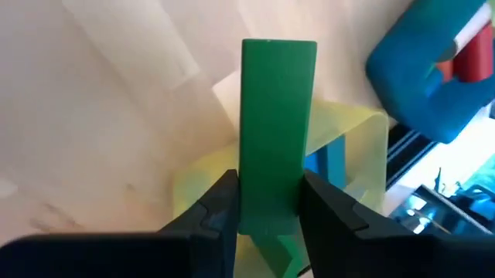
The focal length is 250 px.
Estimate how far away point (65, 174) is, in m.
0.170
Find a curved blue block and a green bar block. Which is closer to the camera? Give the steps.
Curved blue block: pixel (410, 42), depth ~ 23.0 cm
Green bar block: pixel (277, 74), depth ~ 7.9 cm
Compare the depths: 7.9 < 23.0
Closer to the camera: green bar block
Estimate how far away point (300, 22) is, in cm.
20.7
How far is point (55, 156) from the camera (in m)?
0.163
